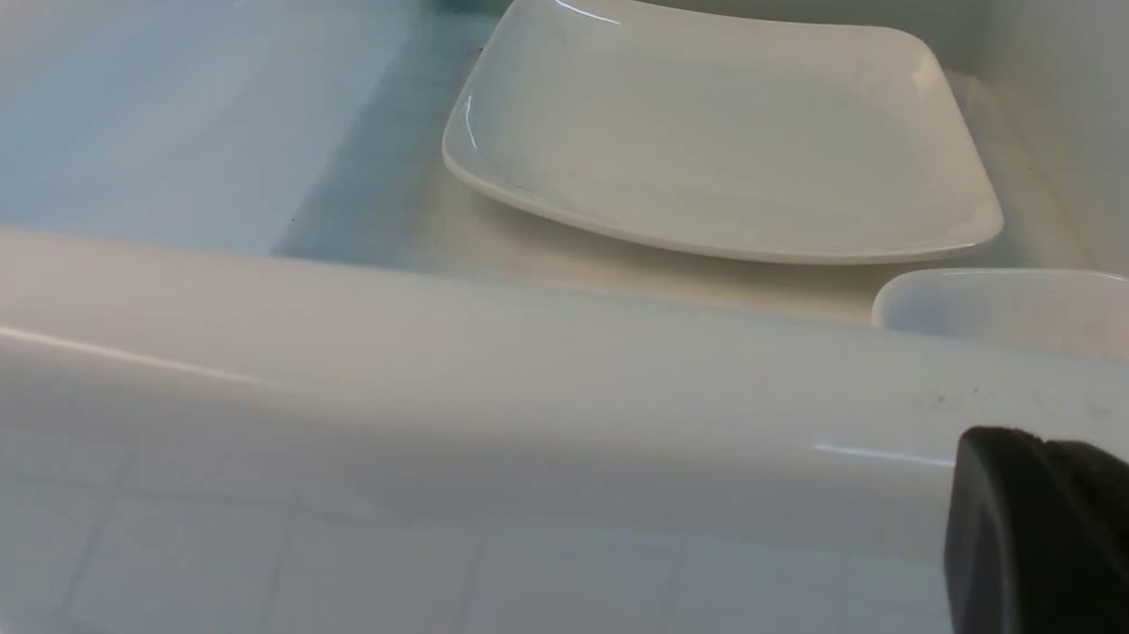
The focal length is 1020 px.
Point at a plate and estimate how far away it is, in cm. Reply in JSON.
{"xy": [707, 134], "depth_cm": 49.8}
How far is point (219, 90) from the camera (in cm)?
33.7
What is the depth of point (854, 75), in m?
0.576
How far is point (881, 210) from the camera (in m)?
0.458
